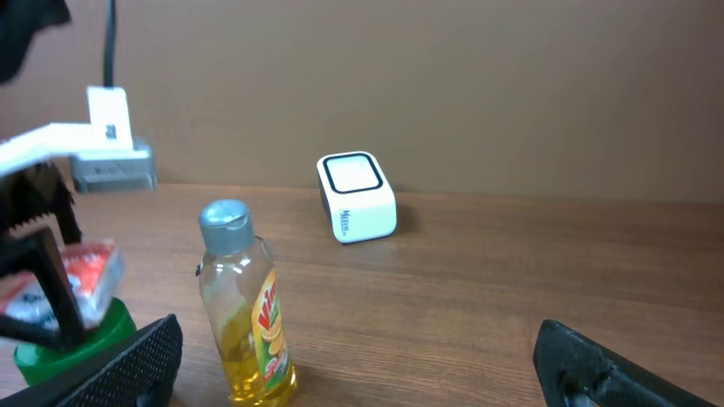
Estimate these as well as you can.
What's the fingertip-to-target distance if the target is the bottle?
approx. 15.1 centimetres

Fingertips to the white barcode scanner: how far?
approx. 39.0 centimetres

